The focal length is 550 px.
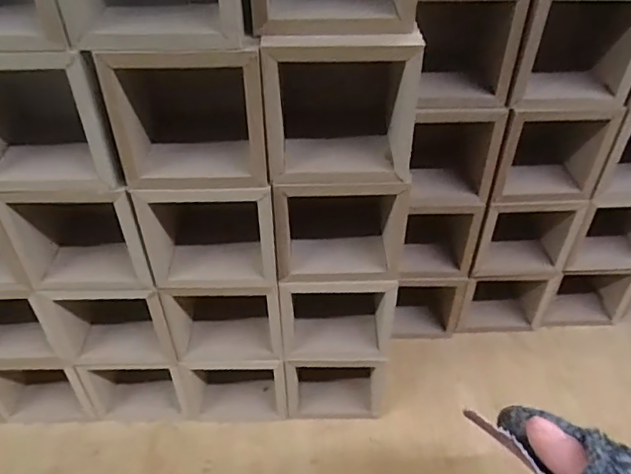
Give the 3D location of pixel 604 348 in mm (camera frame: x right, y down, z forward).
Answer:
(207, 80, 391)

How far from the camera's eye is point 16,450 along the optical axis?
33.8 centimetres

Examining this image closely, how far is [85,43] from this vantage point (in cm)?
19.7

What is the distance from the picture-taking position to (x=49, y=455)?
13.16 inches

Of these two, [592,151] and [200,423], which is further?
[200,423]

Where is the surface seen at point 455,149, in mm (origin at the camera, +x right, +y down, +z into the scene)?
(87, -54, 339)

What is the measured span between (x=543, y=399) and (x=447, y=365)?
0.063 metres

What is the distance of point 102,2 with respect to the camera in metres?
0.212

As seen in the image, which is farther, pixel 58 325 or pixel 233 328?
pixel 233 328

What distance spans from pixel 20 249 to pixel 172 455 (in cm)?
15.9

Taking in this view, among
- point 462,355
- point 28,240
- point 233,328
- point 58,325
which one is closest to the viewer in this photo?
point 28,240

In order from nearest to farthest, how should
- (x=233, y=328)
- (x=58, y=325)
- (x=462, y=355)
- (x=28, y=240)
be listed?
(x=28, y=240), (x=58, y=325), (x=233, y=328), (x=462, y=355)

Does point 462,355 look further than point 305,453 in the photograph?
Yes

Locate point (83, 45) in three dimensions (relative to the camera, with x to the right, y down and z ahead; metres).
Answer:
(-0.084, -0.069, 0.197)

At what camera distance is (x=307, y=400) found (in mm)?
355

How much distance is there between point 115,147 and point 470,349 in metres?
0.283

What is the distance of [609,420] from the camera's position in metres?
0.346

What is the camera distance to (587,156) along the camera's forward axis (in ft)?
1.053

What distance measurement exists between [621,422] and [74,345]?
0.337 m

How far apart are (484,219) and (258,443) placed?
0.646ft

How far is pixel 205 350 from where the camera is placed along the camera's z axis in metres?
0.322

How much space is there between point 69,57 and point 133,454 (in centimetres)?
24.4

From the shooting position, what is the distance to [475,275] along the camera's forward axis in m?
0.368
